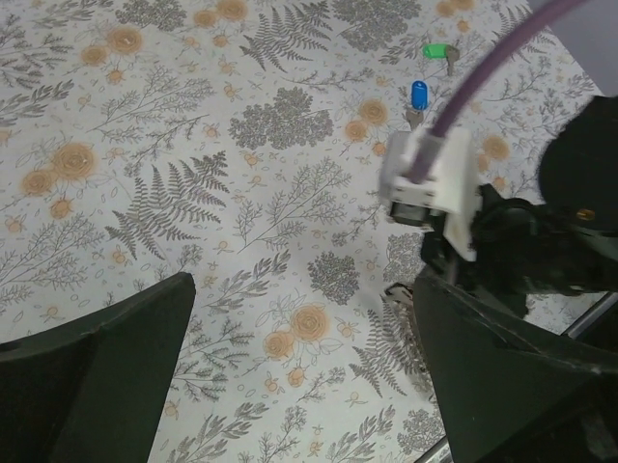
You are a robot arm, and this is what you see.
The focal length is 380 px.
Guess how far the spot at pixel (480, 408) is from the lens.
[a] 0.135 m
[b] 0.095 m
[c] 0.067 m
[b]

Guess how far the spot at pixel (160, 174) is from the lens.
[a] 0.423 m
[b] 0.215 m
[a]

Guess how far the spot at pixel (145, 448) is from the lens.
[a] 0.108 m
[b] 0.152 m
[a]

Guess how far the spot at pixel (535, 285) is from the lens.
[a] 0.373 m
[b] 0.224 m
[b]

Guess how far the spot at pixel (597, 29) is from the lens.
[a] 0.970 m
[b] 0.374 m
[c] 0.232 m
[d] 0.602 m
[d]

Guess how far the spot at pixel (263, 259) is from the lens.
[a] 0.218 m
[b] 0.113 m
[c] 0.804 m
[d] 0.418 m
[d]

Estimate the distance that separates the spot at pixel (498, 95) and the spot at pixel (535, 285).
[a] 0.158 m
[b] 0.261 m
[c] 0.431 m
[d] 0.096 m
[c]

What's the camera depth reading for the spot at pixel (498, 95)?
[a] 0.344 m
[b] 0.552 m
[b]

